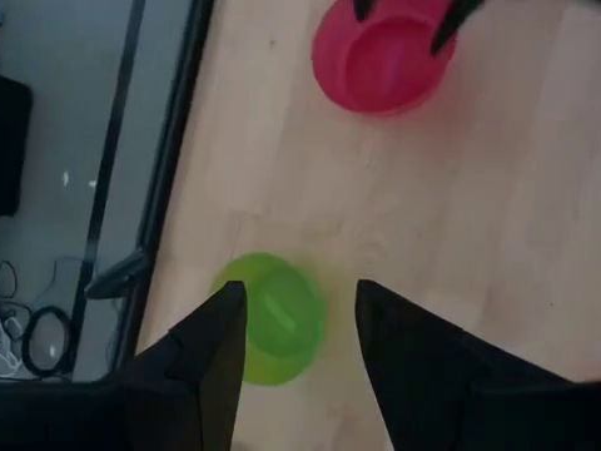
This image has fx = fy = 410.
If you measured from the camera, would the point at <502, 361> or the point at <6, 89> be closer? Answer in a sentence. That would be the point at <502, 361>.
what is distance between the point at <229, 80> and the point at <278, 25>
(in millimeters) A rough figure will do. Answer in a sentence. It comes to 78 mm.
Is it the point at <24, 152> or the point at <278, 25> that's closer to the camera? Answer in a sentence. I'd say the point at <278, 25>.
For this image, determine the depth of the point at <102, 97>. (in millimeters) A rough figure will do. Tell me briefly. About 1580 mm from the camera.
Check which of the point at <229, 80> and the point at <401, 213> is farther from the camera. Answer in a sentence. The farther one is the point at <229, 80>.
